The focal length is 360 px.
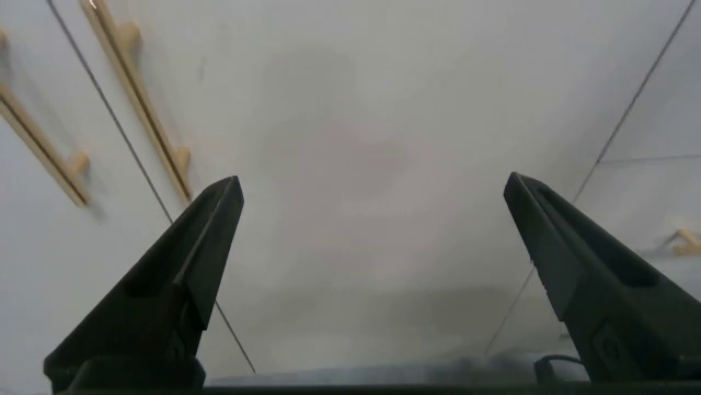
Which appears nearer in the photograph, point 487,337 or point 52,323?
point 52,323

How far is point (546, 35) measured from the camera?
230 mm

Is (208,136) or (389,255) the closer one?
(208,136)

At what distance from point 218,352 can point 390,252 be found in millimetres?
376

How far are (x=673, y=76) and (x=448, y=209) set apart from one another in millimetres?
197

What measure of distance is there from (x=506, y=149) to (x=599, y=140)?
0.270ft

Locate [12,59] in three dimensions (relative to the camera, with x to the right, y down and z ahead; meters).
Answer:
(-0.209, -0.088, 0.216)

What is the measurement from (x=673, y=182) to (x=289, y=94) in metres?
0.382

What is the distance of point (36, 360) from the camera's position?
0.551m

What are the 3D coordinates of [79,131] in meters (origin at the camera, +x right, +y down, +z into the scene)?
(-0.199, -0.052, 0.257)

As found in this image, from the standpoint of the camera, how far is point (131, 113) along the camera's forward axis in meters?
0.249

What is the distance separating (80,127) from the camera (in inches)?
10.04

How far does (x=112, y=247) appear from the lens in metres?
0.359

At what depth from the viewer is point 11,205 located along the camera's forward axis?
308 millimetres

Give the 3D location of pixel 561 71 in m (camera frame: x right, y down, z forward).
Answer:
(0.151, -0.092, 0.250)

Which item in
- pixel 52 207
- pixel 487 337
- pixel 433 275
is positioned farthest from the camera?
pixel 487 337

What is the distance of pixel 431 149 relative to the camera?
0.960 feet

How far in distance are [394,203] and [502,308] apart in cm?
31.4

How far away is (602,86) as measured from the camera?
10.27 inches

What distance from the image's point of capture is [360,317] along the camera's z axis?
1.700 feet

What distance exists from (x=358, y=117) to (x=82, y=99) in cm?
19.1

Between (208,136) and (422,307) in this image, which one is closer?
(208,136)

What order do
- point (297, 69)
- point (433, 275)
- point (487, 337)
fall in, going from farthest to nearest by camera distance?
1. point (487, 337)
2. point (433, 275)
3. point (297, 69)
